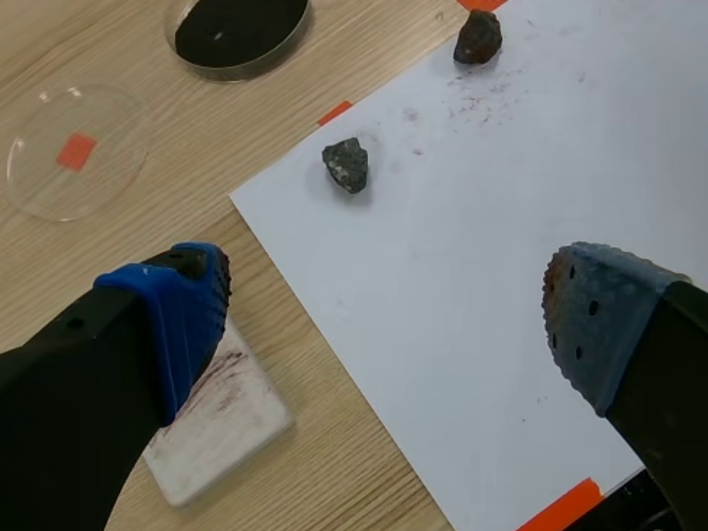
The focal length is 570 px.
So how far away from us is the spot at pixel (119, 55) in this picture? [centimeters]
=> Estimated at 34.9 cm.
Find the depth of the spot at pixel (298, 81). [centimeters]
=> It's roughly 31.6 cm from the lens.
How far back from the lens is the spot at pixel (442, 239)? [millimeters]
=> About 268 mm from the camera.
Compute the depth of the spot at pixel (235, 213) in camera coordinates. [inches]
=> Around 11.5 in.
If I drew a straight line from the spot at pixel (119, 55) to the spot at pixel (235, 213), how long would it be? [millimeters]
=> About 145 mm, straight-line.
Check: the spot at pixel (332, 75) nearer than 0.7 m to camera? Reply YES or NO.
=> YES
